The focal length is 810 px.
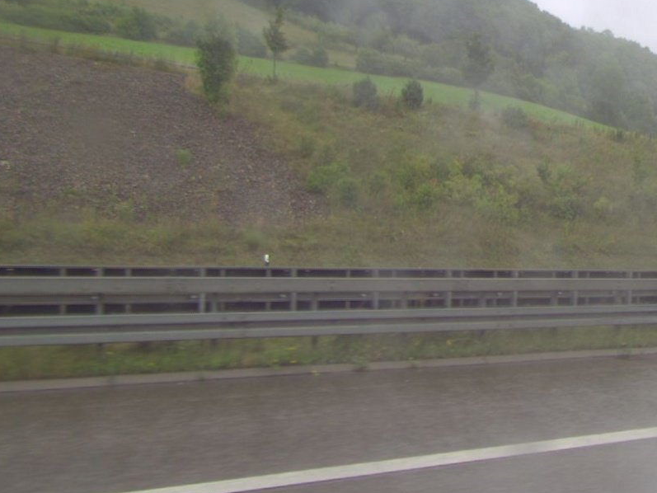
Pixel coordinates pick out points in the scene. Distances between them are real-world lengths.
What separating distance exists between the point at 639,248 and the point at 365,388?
35.0 m

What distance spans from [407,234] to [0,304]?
27097 mm

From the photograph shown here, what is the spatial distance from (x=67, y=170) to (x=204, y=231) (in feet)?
23.2

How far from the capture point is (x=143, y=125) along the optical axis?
42.9 meters

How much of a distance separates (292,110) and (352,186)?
39.8ft

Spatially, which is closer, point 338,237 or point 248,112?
point 338,237

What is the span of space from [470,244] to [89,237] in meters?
16.5

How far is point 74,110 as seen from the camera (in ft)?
141

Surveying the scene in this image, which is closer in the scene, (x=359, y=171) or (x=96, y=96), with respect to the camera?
(x=359, y=171)

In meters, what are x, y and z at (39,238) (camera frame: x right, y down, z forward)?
(-10.12, -0.26, 31.50)

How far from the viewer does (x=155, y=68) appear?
51.4 meters

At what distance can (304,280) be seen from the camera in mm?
11009

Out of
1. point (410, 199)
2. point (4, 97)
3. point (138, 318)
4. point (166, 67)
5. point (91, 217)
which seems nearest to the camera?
point (138, 318)

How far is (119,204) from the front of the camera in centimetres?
3467

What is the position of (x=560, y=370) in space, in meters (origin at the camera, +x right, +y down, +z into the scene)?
(3.64, 1.88, 12.36)

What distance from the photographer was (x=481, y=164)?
45272 mm

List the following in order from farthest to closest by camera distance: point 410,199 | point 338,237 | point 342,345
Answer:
point 410,199 > point 338,237 > point 342,345

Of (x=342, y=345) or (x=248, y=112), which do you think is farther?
(x=248, y=112)

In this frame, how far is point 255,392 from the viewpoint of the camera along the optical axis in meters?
10.5

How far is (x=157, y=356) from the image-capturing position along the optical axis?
10.3 metres

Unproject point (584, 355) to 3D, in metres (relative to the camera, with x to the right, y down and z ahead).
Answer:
(4.06, 1.67, 12.44)

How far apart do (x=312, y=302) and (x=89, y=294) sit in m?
3.66

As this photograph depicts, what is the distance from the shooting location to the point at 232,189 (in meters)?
38.4
